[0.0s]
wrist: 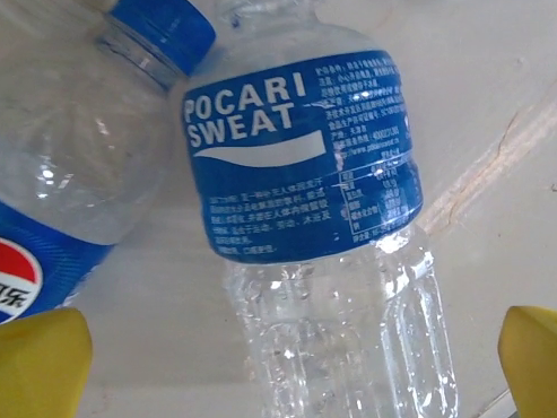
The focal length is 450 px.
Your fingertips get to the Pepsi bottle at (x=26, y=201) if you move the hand 6.7 cm left, 1.6 cm up and 2.6 cm forward.
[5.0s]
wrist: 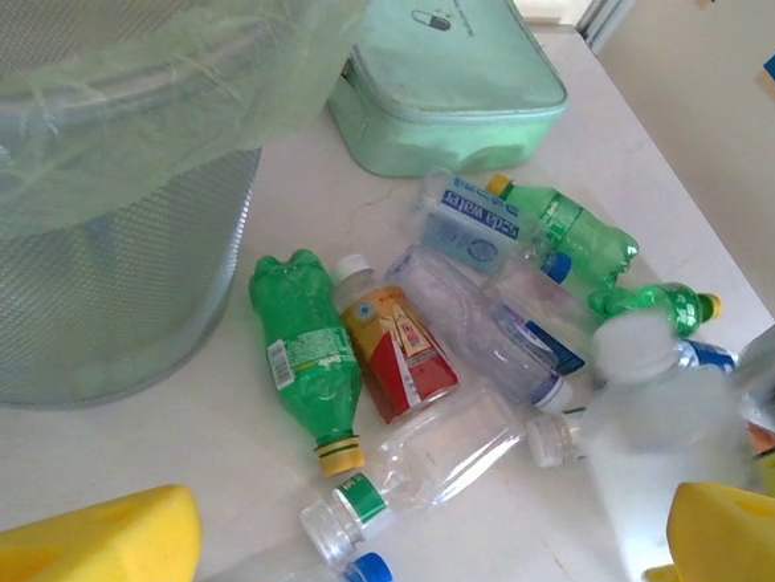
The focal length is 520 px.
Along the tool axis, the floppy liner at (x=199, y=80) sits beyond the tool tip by 7.6 cm.
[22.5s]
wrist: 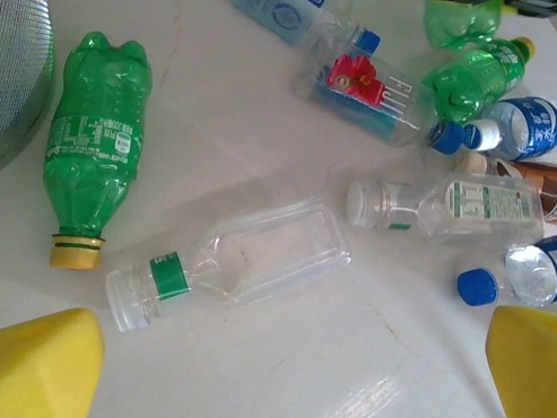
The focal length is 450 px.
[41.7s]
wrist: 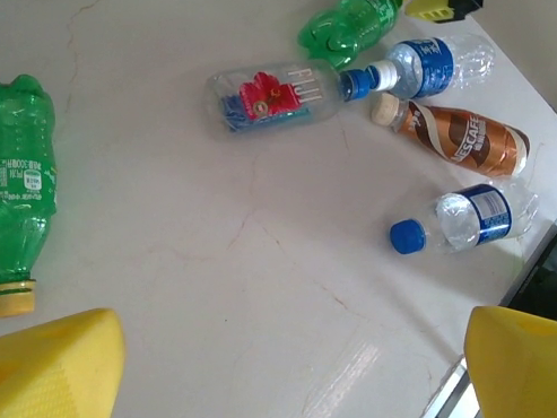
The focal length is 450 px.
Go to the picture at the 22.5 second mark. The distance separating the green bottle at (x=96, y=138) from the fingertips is 23.1 cm.
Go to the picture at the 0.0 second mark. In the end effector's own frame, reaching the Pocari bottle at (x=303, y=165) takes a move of 0.2 cm right, 2.7 cm up and 2.4 cm forward.
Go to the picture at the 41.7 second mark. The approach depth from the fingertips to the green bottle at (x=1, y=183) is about 17.0 cm.
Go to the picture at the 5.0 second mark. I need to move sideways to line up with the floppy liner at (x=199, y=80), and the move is 6.0 cm left.
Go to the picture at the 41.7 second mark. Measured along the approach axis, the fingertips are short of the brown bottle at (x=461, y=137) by 35.0 cm.
